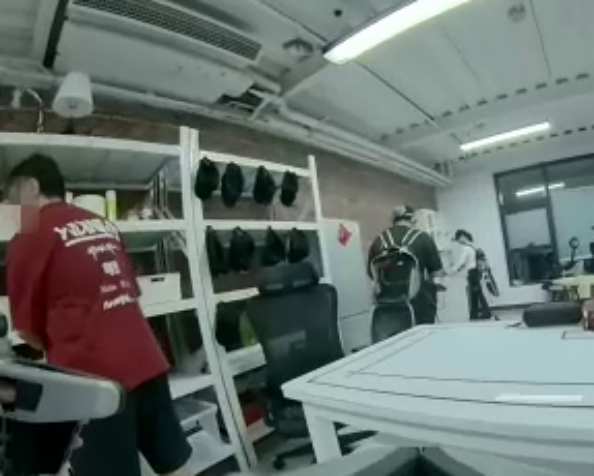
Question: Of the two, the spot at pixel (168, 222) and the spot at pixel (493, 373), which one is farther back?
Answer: The spot at pixel (168, 222).

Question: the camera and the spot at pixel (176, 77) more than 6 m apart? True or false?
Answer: False.

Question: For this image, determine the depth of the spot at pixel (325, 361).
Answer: 1.74 m.

